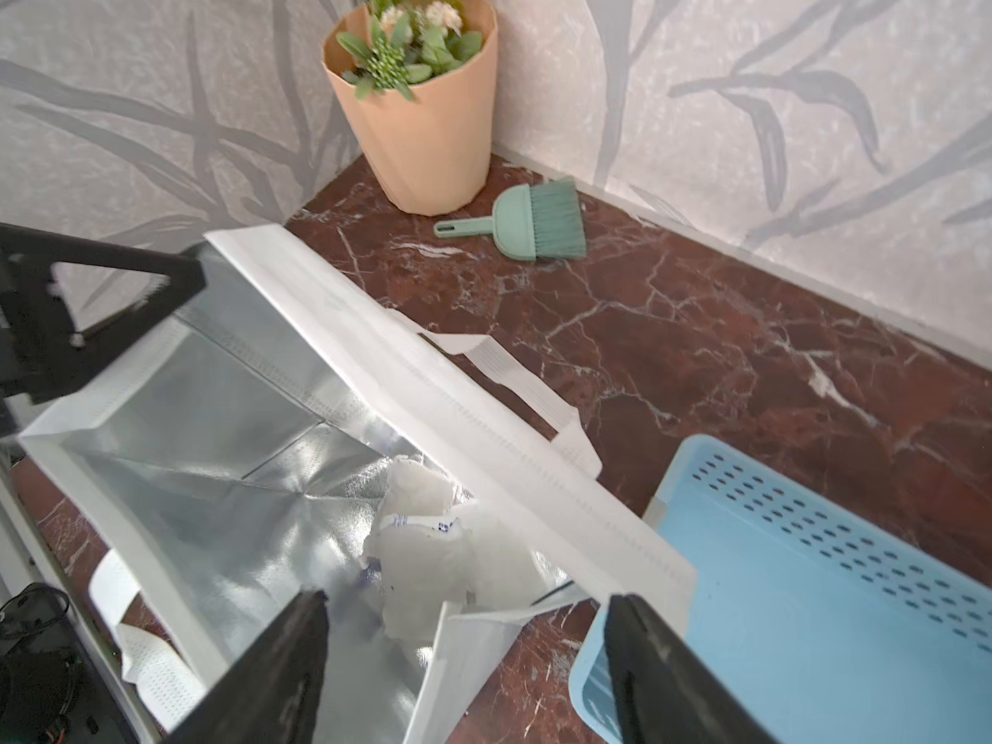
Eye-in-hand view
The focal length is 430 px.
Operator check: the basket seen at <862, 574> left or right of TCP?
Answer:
Right.
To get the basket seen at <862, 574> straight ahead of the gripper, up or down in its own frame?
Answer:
Down.
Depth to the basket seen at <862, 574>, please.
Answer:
34.4 cm.
